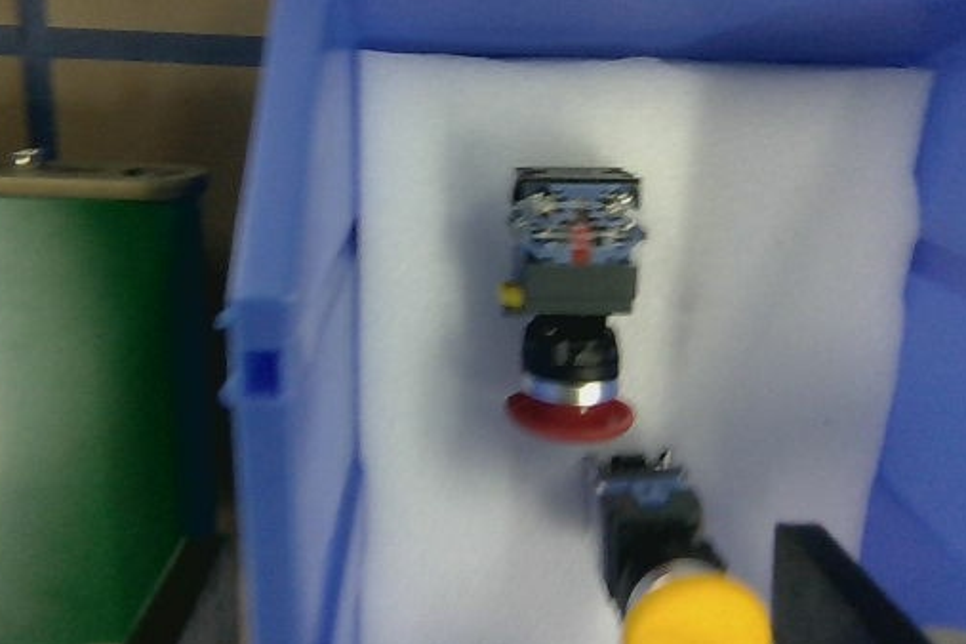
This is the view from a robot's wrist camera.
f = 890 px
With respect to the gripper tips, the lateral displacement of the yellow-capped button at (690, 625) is 2.1 inches right.
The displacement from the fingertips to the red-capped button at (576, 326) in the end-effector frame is 1.2 inches right, 0.7 inches up and 3.9 inches forward.
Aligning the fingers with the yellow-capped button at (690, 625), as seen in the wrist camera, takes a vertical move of 1.9 inches down.
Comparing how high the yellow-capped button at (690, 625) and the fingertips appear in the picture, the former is lower.
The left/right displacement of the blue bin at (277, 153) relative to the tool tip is 1.7 inches left.
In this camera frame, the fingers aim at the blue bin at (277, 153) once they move up.
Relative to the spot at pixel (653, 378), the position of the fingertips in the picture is lower.
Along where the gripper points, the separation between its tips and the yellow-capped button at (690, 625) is 2.3 inches.
